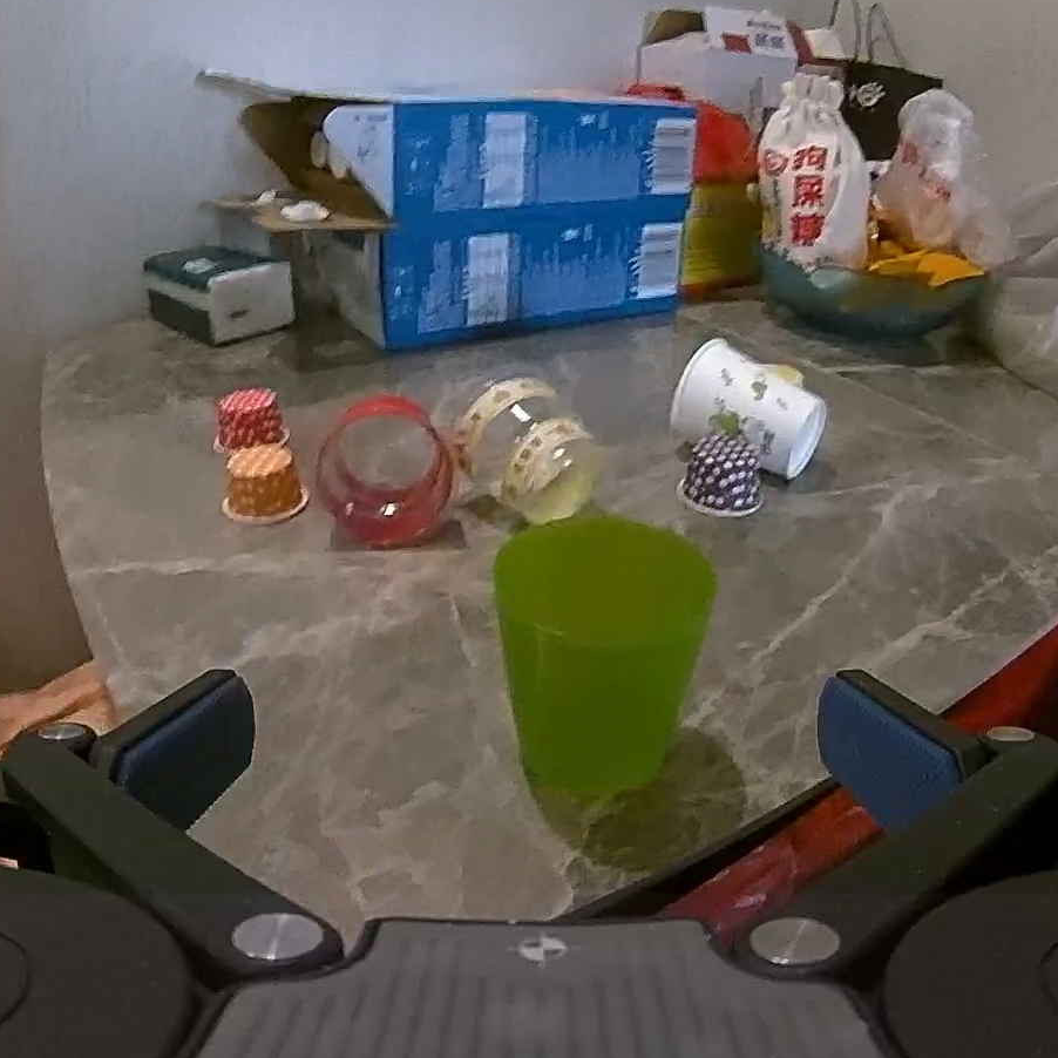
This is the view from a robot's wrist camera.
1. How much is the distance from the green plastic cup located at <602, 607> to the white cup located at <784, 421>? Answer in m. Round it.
around 0.24m
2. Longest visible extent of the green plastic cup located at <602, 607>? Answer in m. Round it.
around 0.10m
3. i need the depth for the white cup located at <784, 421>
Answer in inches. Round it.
around 19in
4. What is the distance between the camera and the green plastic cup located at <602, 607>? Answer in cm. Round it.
around 30cm
